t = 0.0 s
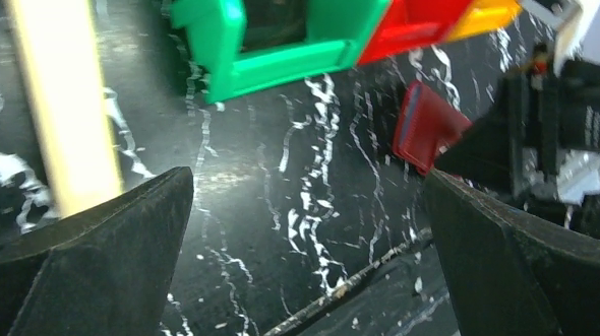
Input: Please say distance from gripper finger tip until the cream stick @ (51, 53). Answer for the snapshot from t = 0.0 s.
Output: 141 millimetres
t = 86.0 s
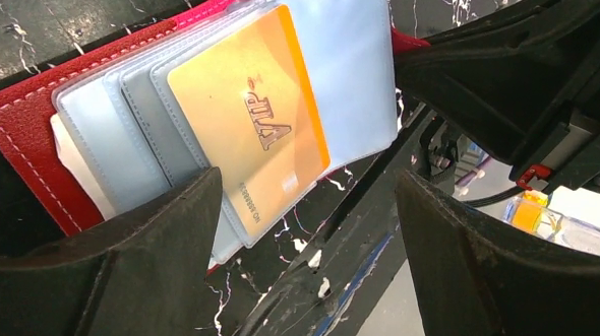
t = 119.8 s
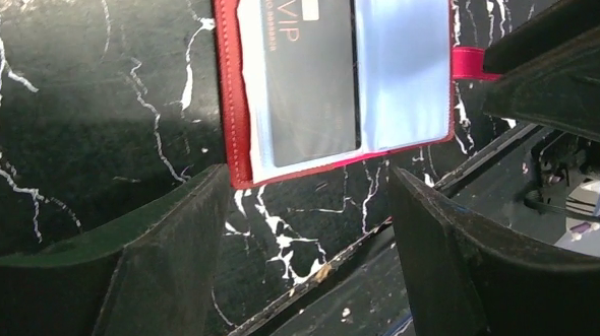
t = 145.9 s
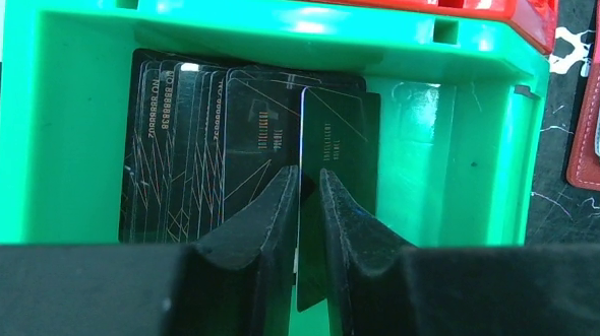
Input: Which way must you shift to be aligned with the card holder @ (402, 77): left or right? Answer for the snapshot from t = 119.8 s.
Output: Right
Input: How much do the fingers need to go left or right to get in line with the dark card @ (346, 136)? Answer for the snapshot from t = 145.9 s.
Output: Right by 16 millimetres
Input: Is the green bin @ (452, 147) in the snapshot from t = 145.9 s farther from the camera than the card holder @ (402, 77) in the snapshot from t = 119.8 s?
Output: No
